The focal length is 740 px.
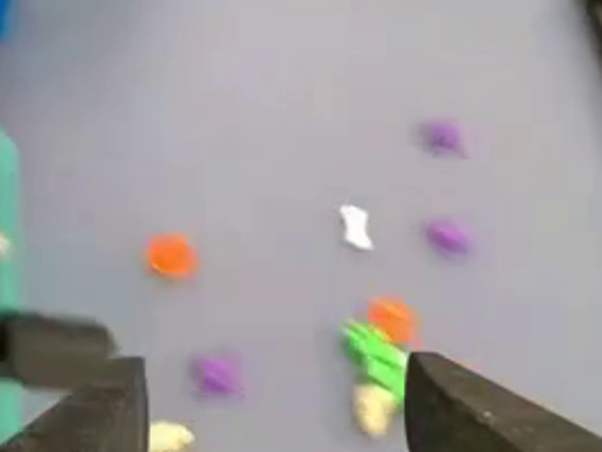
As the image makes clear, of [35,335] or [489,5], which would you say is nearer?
[35,335]

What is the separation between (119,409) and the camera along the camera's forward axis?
3.18 inches

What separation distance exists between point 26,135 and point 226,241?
13.4cm

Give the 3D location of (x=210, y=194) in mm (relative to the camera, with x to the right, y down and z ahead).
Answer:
(-54, -18, 434)

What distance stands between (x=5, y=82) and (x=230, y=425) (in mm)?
251

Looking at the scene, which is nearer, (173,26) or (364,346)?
(364,346)

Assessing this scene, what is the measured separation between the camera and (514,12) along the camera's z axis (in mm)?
623

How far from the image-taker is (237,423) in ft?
1.176

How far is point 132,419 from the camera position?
0.084m

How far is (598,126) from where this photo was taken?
569 mm

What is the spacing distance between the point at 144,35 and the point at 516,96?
270mm

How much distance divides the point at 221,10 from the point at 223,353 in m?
0.266

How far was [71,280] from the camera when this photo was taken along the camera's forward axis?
0.376 m

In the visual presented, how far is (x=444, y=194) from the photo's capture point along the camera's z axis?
48.7 cm

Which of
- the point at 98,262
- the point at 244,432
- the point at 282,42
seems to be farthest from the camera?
the point at 282,42

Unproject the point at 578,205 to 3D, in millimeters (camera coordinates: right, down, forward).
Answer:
(180, -12, 515)

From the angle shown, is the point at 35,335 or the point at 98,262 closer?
the point at 35,335

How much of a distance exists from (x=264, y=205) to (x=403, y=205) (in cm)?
8.9

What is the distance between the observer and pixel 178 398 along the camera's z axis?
357 millimetres

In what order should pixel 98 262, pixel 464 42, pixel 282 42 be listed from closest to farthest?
1. pixel 98 262
2. pixel 282 42
3. pixel 464 42

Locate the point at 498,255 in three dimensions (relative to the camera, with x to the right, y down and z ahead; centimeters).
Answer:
(11.8, 1.9, 47.0)

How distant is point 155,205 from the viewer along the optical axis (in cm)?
41.9

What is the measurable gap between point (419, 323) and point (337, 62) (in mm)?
204
